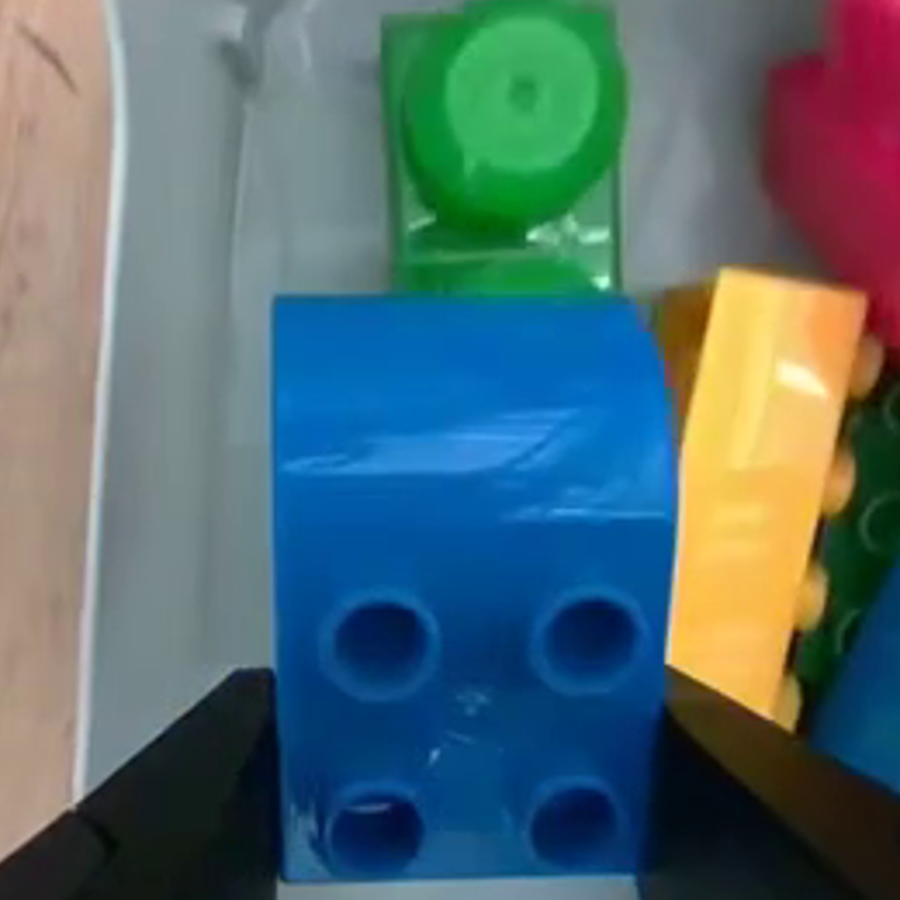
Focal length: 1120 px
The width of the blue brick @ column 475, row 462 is 3.1 cm.
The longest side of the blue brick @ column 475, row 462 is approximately 4.9 cm.
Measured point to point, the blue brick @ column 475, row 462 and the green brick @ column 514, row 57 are 6.5 cm apart.
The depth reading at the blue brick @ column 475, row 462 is 8.8 cm.
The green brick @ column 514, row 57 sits 12.9 cm from the camera.
